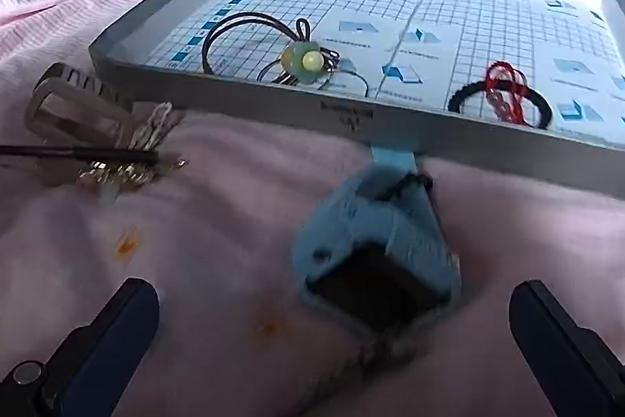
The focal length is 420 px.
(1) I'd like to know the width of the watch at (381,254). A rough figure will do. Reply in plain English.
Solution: That'd be about 5 centimetres.
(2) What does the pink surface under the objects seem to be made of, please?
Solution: Soft fabric
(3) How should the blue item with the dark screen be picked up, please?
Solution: Grip it gently by its blue sides and avoid pressing on the dark screen.
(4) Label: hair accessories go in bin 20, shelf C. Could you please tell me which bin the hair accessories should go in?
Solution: The hair accessories should go in bin 20.
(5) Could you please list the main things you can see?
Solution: Hair ties, box lid or tray, claw clip, blue watch-like item, pink cloth
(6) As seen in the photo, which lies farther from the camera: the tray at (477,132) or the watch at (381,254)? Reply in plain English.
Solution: The tray lies farther out.
